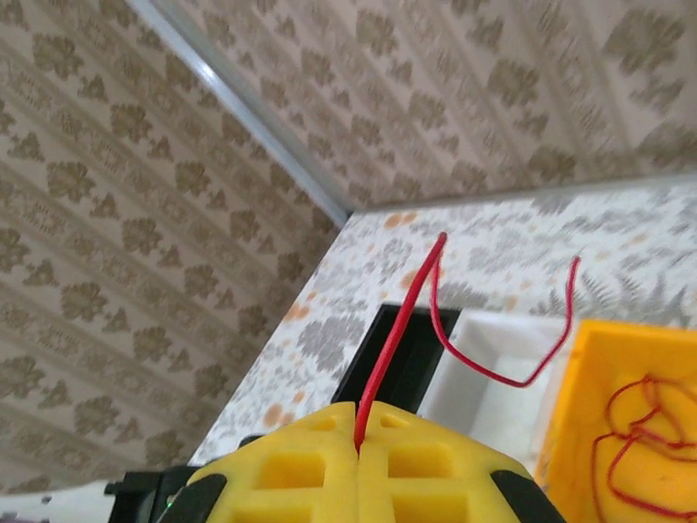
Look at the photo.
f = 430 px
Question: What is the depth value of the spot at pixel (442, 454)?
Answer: 0.07 meters.

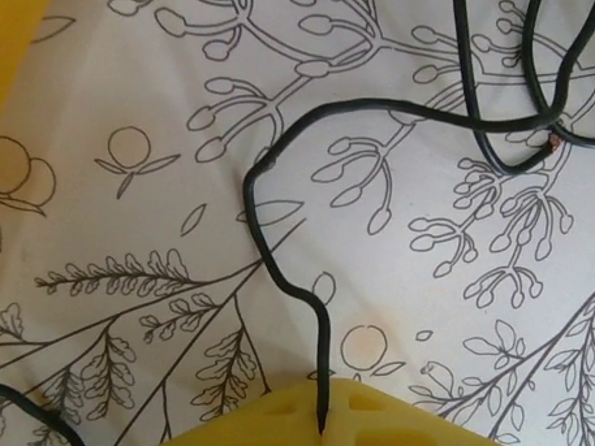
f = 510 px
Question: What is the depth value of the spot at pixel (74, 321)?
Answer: 0.09 meters.

